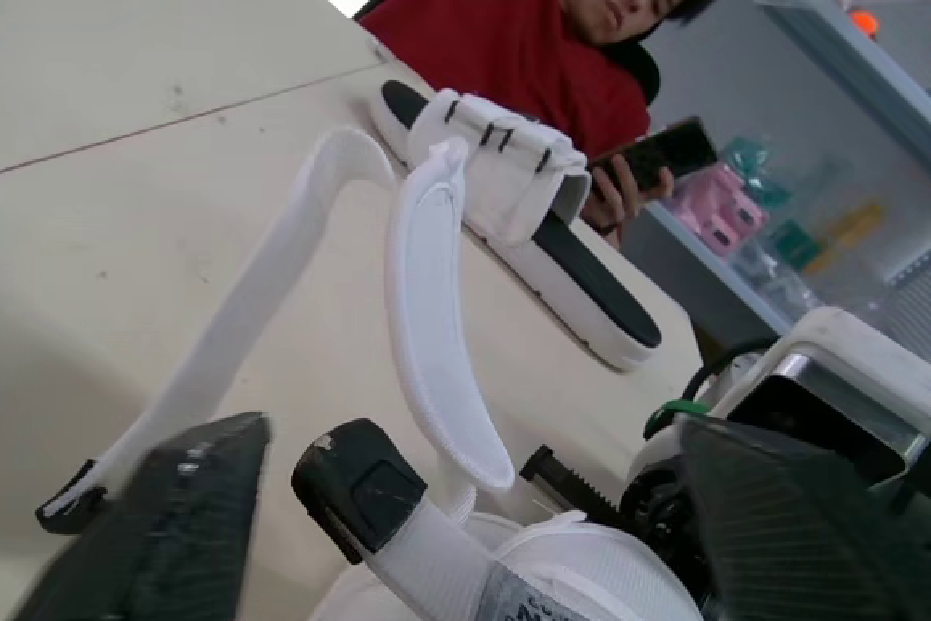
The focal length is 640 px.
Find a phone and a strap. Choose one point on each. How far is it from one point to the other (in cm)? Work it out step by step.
Phone: at (650, 153), depth ≈ 77.7 cm
Strap: at (524, 168), depth ≈ 39.6 cm
Gap in the image plane ≈ 26.6 cm
Depth gap = 77.7 − 39.6 = 38.1 cm
Straight-line distance = √(gap in the image plane² + depth gap²) = √(26.6² + 38.1²) = 46.5 cm
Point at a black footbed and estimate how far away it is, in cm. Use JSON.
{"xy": [553, 237], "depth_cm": 43.0}
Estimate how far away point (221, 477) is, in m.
0.08
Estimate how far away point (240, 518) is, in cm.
8.7
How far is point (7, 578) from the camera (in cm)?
12.3
